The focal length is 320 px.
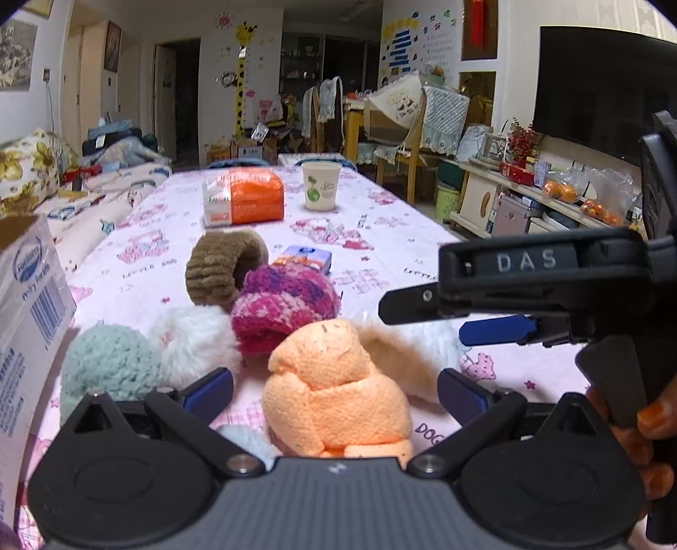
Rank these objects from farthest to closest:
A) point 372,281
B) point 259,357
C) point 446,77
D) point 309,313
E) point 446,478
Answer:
point 446,77 > point 372,281 > point 259,357 > point 309,313 > point 446,478

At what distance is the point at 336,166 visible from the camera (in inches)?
17.78

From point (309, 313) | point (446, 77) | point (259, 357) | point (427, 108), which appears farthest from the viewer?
point (446, 77)

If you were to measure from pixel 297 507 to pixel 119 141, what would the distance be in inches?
70.28

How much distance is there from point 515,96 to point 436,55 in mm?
829

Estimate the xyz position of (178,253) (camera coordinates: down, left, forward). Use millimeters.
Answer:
(-49, 172, 316)

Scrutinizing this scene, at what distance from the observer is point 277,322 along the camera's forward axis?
16.0cm

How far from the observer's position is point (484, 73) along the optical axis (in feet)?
4.388

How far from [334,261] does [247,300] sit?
0.159m

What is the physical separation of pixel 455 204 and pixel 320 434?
168.9cm

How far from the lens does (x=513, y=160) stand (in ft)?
4.067

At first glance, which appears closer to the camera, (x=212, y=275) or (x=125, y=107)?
(x=212, y=275)

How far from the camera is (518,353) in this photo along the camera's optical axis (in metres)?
0.206

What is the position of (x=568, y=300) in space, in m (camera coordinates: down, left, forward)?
(0.000, -0.071, 0.079)

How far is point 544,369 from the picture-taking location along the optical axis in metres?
0.193

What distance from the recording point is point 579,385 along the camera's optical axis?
0.589 ft

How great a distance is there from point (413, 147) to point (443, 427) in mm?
1686

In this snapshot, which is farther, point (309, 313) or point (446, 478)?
point (309, 313)

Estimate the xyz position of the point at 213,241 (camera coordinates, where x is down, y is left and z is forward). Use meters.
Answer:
(-0.041, 0.088, 0.213)

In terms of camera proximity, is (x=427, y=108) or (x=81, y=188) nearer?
(x=81, y=188)

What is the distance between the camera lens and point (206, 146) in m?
3.092

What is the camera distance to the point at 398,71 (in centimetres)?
214.1

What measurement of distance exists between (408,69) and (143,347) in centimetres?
272.1
